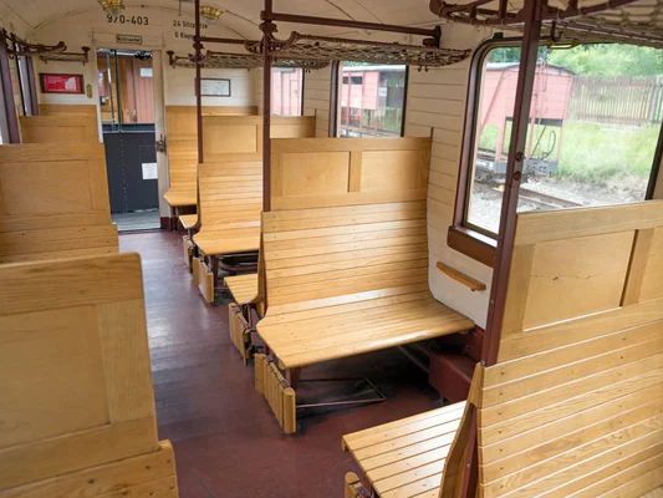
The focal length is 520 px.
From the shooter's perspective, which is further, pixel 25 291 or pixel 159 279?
pixel 159 279

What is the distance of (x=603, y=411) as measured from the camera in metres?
2.22

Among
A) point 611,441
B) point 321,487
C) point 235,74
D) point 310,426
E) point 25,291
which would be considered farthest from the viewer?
point 235,74

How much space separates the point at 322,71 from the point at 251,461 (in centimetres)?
478

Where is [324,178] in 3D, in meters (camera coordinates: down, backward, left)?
(-0.55, -4.11, 0.06)

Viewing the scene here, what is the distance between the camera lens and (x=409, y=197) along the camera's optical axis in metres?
4.49

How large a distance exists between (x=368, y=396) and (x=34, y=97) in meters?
5.43

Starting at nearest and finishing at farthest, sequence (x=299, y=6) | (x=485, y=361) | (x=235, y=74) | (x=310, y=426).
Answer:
(x=485, y=361)
(x=310, y=426)
(x=299, y=6)
(x=235, y=74)

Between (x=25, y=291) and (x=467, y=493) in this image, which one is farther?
(x=467, y=493)

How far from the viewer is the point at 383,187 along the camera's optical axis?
14.3 feet

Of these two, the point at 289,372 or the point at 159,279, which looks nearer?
the point at 289,372

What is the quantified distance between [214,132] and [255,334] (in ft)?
8.15

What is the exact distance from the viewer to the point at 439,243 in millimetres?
4455

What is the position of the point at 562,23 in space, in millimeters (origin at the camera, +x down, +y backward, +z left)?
(-778, -1785, -797)

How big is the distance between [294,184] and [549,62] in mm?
1979

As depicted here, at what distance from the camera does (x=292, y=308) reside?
13.1 feet

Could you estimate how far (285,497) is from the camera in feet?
9.76

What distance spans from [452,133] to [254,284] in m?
2.16

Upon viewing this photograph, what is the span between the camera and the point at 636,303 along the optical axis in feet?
7.16

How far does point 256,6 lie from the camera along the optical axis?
20.7ft

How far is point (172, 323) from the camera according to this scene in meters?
5.09

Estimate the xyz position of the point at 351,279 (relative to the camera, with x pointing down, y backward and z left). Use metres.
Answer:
(0.25, -4.23, -0.16)

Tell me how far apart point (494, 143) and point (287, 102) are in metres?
4.47
